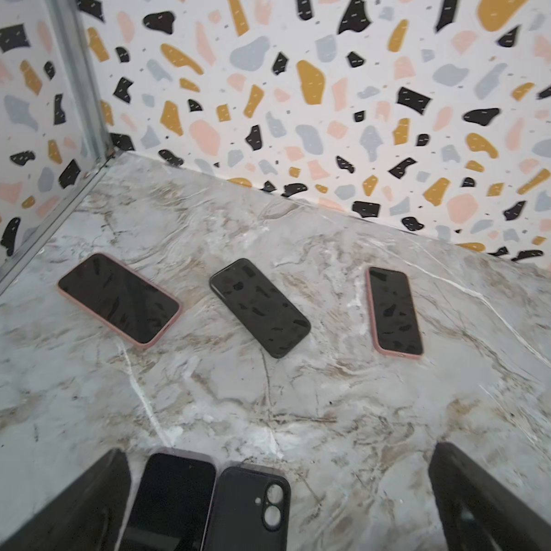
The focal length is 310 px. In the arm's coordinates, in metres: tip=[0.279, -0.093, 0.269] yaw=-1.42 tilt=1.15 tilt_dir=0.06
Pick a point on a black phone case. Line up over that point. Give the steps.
Black phone case: pixel (237, 526)
Going straight down, the gripper lands at: (219, 528)
Gap right in the image ~ 0.017 m
Gap up in the image ~ 0.000 m
Image right, in the arm's axes = (cos(yaw), sin(yaw)) = (cos(-1.42), sin(-1.42)) = (0.150, -0.989)
Image up, in the arm's axes = (-sin(yaw), cos(yaw)) = (0.989, 0.150)
Move = gap right * image right + gap up * image up = 0.017 * (0.150, -0.989) + 0.000 * (0.989, 0.150) = (0.003, -0.017) m
Goal = tip + move = (0.279, -0.093) + (0.003, -0.017) = (0.282, -0.110) m
Length of the move = sqrt(0.003**2 + (-0.017)**2) = 0.017 m
Lined up before moving (within 0.02 m)? 0.017 < 0.02, so yes
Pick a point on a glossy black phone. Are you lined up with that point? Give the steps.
Glossy black phone: pixel (393, 314)
Going straight down, the gripper lands at: (219, 528)
Gap right in the image ~ 0.234 m
Gap up in the image ~ 0.246 m
Image right, in the arm's axes = (cos(yaw), sin(yaw)) = (cos(-1.42), sin(-1.42)) = (0.150, -0.989)
Image up, in the arm's axes = (-sin(yaw), cos(yaw)) = (0.989, 0.150)
Move = gap right * image right + gap up * image up = 0.234 * (0.150, -0.989) + 0.246 * (0.989, 0.150) = (0.278, -0.195) m
Goal = tip + move = (0.279, -0.093) + (0.278, -0.195) = (0.557, -0.288) m
Length of the move = sqrt(0.278**2 + (-0.195)**2) = 0.340 m
Lined up (within 0.02 m)? 0.340 >= 0.02, so no
